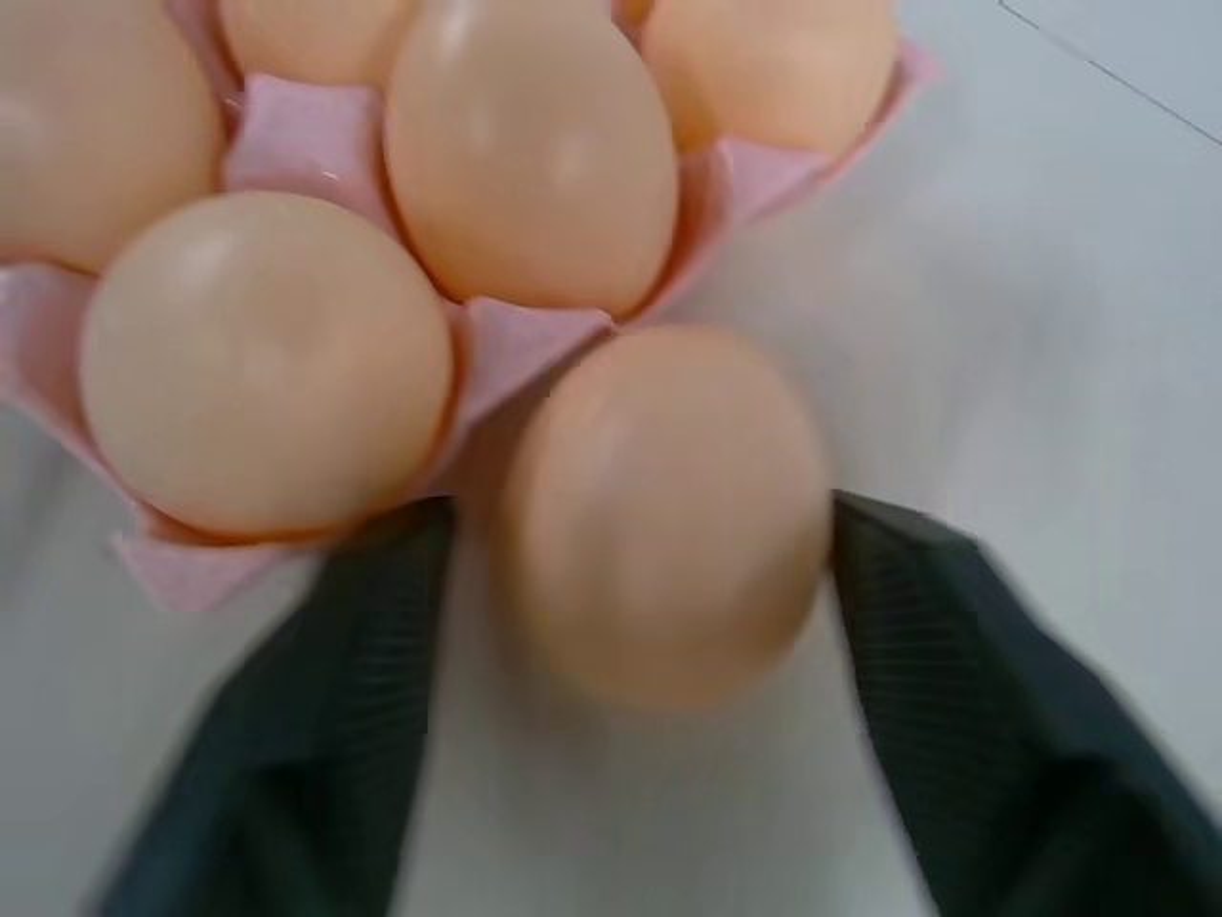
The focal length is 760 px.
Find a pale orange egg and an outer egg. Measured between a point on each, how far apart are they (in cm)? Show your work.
Pale orange egg: at (531, 161), depth ≈ 8.5 cm
Outer egg: at (663, 539), depth ≈ 7.9 cm
Gap in the image plane ≈ 4.5 cm
Depth gap = 8.5 - 7.9 = 0.6 cm
Straight-line distance = sqrt(gap in the image plane^2 + depth gap^2) = sqrt(4.5^2 + 0.6^2) = 4.5 cm
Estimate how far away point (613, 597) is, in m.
0.081
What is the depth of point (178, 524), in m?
0.082
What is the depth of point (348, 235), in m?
0.080
